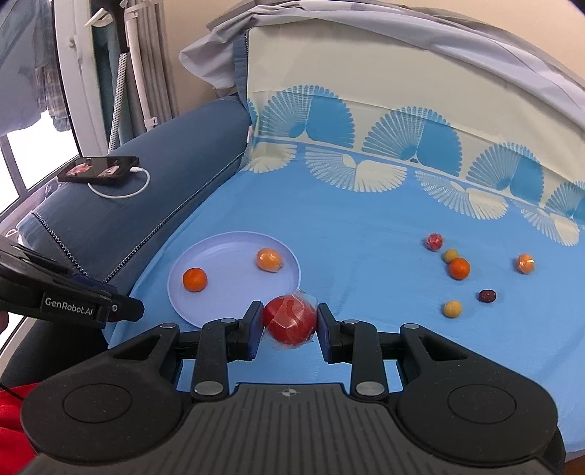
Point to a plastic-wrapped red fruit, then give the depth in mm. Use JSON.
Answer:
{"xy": [289, 320], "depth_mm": 125}

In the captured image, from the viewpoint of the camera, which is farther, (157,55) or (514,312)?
(157,55)

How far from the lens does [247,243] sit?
1.520 ft

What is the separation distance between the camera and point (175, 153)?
48.5 cm

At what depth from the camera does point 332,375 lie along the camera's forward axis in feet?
0.976

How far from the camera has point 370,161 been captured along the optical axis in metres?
0.679

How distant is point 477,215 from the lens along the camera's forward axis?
1.729 feet

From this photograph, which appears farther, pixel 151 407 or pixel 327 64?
pixel 327 64

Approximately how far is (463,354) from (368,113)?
2.260 feet

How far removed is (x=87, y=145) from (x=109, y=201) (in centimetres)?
87.6

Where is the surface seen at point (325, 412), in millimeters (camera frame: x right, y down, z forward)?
(7, 35, 49)

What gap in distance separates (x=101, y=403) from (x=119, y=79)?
912mm

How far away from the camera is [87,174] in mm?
353

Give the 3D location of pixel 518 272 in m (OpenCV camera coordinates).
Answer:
(0.445, 0.054, 0.394)

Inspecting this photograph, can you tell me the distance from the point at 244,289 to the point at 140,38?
3.036ft

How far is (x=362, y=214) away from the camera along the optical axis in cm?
54.0

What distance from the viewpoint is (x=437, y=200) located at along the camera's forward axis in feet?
1.873

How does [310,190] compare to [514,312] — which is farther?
[310,190]
